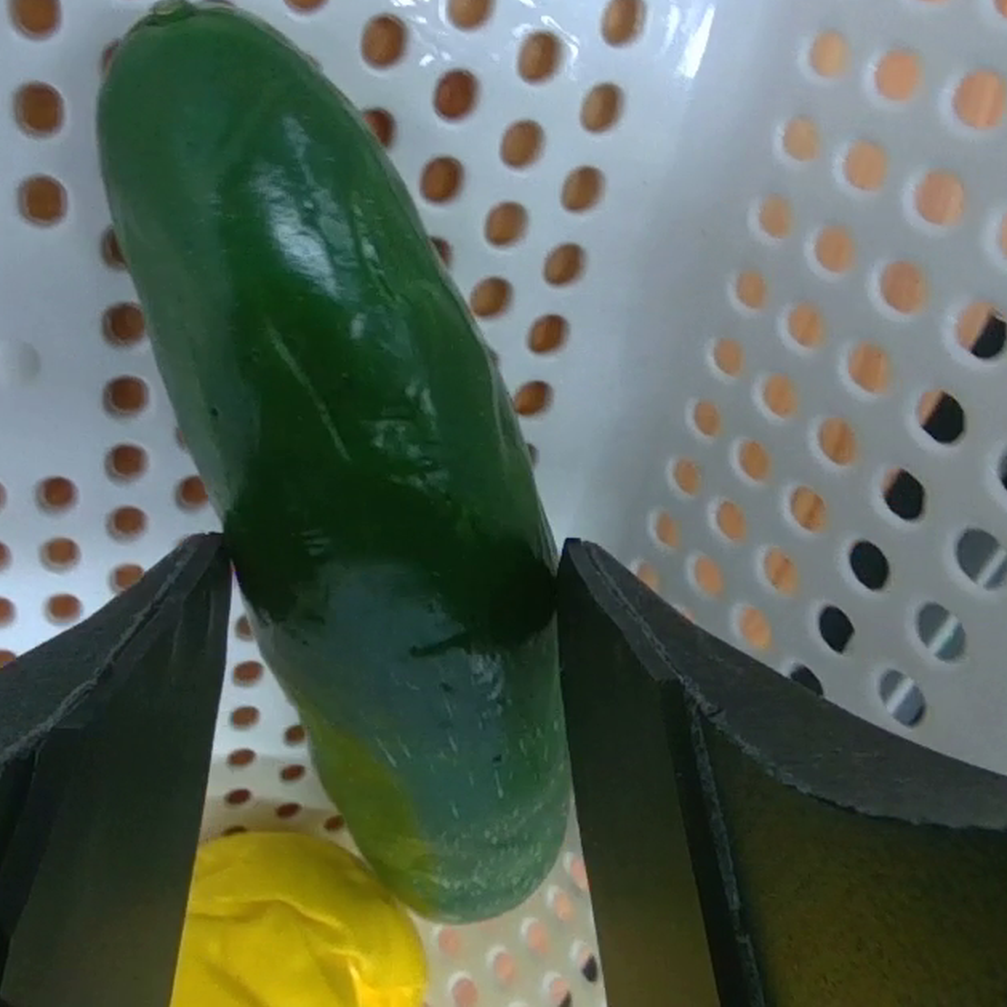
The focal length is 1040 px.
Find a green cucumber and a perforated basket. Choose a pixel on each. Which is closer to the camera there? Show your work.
Green cucumber: pixel (327, 369), depth ≈ 11.5 cm
Perforated basket: pixel (796, 100), depth ≈ 14.4 cm
Compare the depths: 11.5 < 14.4
Closer: green cucumber
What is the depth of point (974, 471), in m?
0.12
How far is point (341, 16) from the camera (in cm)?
13.2
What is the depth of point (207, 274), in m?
0.11
